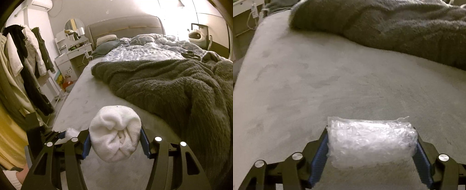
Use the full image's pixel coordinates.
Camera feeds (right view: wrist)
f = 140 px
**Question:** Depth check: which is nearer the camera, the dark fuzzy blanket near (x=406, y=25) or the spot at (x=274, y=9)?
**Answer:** the dark fuzzy blanket near (x=406, y=25)

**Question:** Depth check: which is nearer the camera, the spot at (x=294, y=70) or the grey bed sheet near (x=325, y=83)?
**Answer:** the grey bed sheet near (x=325, y=83)

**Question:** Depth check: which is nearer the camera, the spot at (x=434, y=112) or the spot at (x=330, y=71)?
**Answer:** the spot at (x=434, y=112)

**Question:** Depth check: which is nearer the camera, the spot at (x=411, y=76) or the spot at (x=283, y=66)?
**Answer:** the spot at (x=411, y=76)

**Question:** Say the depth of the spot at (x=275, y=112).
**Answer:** about 16.4 cm

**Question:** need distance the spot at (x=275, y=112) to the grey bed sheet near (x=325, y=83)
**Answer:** about 7.9 cm

